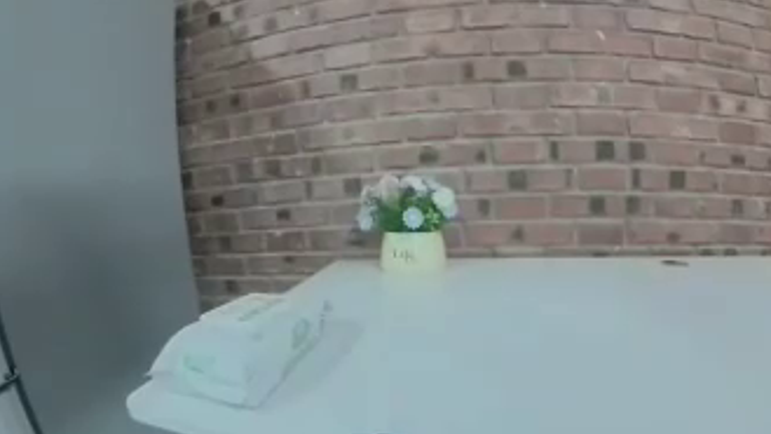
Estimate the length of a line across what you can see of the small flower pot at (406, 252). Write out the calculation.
Real span ≈ 11.3 cm
Edges: (383, 253), (444, 253)
Span in the image = 444 - 383 = 61 px
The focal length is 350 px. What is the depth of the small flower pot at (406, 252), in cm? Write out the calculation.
Depth = focal length × real span / span in the image = 350 × 11.3 / 61 = 64.8 cm
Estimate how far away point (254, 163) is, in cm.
80.8
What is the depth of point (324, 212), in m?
0.804
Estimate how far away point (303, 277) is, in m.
0.851
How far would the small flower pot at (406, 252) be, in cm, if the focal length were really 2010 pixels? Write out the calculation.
Depth = focal length × real span / span in the image = 2010 × 11.3 / 61 = 372.3 cm
